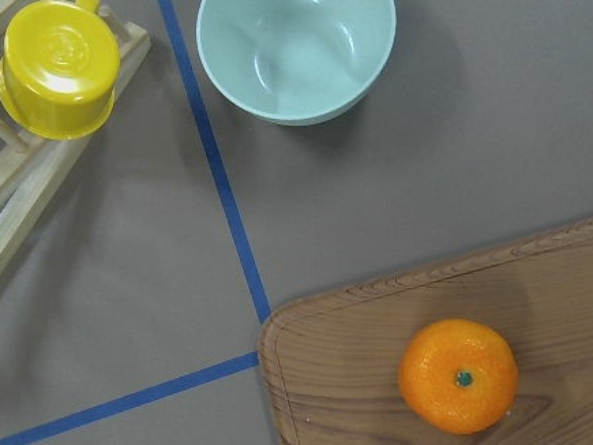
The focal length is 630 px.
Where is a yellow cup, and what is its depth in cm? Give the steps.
Pixel: (56, 70)
Edge pixels: (59, 0), (59, 139)
Size in pixels = 139 - 0 = 139 px
True size: about 8.9 cm
Depth = focal length * true size / size in pixels = 630 * 8.9 / 139 = 40.3 cm
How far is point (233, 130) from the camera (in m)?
0.475
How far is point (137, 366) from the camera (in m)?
0.452
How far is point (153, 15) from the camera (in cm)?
49.7
